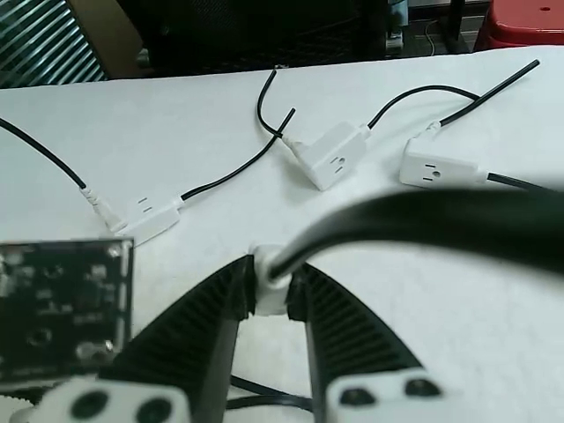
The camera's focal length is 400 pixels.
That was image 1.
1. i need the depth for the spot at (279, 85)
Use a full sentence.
Along the camera's viewing axis, the spot at (279, 85) is 40.3 centimeters out.
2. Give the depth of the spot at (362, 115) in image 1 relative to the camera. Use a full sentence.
From the lens, the spot at (362, 115) in image 1 is about 35.4 centimeters away.
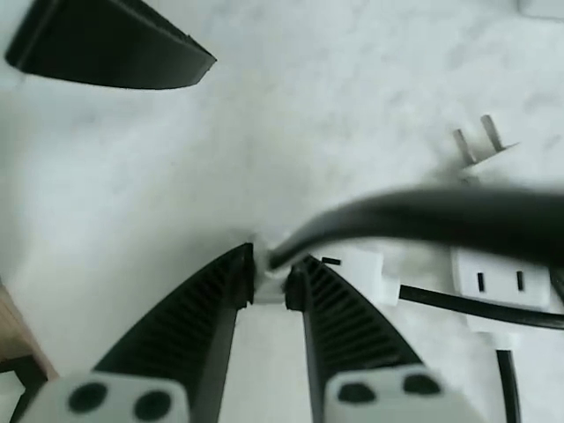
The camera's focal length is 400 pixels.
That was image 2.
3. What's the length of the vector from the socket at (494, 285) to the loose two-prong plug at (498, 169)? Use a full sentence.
A straight line from the socket at (494, 285) to the loose two-prong plug at (498, 169) would be 5.1 centimeters long.
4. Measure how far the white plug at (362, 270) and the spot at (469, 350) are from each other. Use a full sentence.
A string stretched from the white plug at (362, 270) to the spot at (469, 350) would measure 5.2 centimeters.
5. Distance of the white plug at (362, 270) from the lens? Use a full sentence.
The white plug at (362, 270) lies at roughly 15.0 centimeters from the camera.
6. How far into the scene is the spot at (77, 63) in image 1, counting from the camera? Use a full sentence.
Relative to the camera, the spot at (77, 63) in image 1 sits at a depth of 104.2 centimeters.
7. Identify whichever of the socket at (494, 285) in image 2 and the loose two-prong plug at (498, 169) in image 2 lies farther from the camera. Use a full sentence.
Of the socket at (494, 285) in image 2 and the loose two-prong plug at (498, 169) in image 2, the camera is farther from the loose two-prong plug.
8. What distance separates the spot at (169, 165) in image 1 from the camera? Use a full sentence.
Judging by eye, the spot at (169, 165) in image 1 is 34.5 centimeters from the camera.
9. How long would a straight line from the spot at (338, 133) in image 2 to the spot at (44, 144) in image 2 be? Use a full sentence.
The distance from the spot at (338, 133) in image 2 to the spot at (44, 144) in image 2 is 12.8 centimeters.
